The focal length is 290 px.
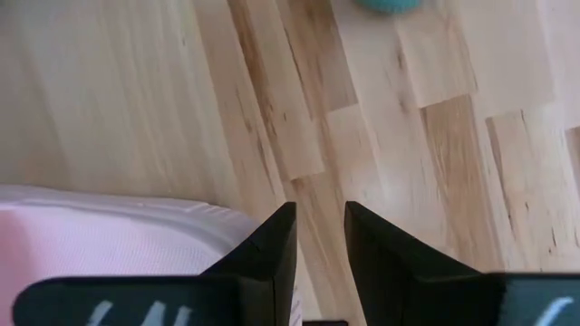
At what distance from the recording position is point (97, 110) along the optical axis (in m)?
0.336

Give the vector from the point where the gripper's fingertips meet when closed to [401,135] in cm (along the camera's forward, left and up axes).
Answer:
(14.0, -8.1, 4.2)

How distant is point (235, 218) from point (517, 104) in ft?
0.857

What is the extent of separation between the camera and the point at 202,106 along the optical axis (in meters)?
0.298

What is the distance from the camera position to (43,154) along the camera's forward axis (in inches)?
14.58

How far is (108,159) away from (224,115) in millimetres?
161

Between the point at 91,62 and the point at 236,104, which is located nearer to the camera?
the point at 236,104

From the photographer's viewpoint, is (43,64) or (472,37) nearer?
(472,37)

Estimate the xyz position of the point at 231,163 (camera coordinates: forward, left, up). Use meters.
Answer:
(0.298, 0.062, 0.000)

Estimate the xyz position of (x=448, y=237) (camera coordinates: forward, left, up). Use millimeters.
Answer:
(250, -132, -64)

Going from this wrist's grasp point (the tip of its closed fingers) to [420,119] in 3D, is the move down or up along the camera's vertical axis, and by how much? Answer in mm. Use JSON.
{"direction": "up", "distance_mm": 54}

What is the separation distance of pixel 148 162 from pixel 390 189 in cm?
25.6

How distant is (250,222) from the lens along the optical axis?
0.967 ft

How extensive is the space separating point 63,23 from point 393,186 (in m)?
0.401

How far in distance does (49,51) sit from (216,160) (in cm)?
25.1

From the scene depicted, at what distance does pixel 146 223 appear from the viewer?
0.300 m

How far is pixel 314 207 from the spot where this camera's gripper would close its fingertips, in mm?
172

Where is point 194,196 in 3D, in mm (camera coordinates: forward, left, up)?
(314, 106, -35)

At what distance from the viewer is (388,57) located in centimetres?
24.3

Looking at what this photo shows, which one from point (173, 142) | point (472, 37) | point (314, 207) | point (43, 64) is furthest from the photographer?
point (43, 64)

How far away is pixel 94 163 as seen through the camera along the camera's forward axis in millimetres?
348

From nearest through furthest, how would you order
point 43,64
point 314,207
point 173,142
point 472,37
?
point 472,37 < point 314,207 < point 173,142 < point 43,64

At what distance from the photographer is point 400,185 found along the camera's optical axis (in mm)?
255

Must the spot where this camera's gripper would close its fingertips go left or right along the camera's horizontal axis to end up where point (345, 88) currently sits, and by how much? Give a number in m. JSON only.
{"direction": "right", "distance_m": 0.035}

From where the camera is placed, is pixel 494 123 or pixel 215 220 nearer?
pixel 494 123

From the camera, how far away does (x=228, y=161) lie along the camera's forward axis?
29.9cm

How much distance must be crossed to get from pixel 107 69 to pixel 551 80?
0.414 m
